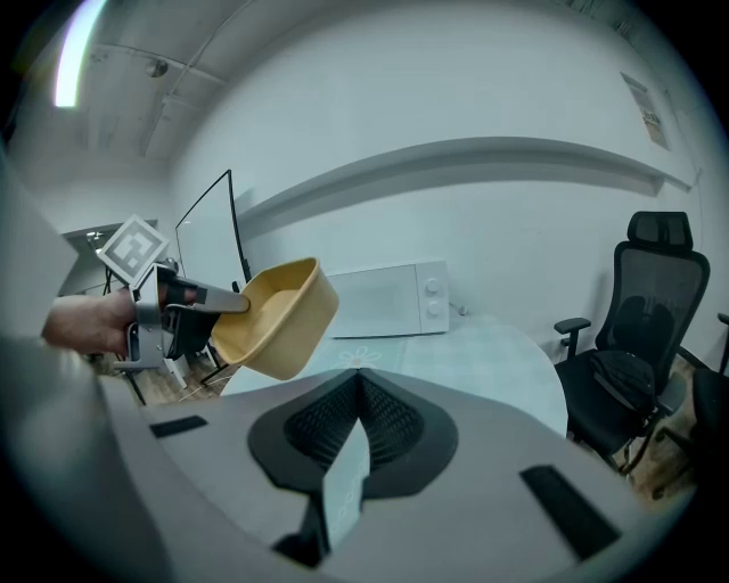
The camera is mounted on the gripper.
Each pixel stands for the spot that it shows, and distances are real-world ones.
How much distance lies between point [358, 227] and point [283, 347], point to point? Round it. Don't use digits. eighty-nine centimetres
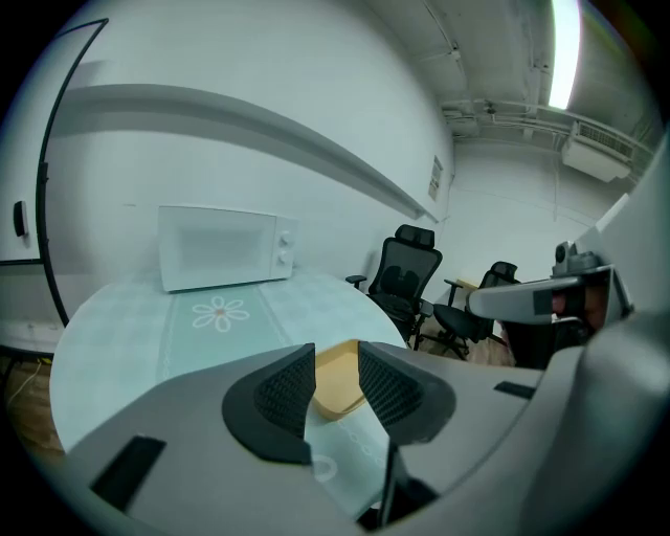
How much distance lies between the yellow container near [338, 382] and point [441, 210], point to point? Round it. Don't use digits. two hundred eighty-one centimetres
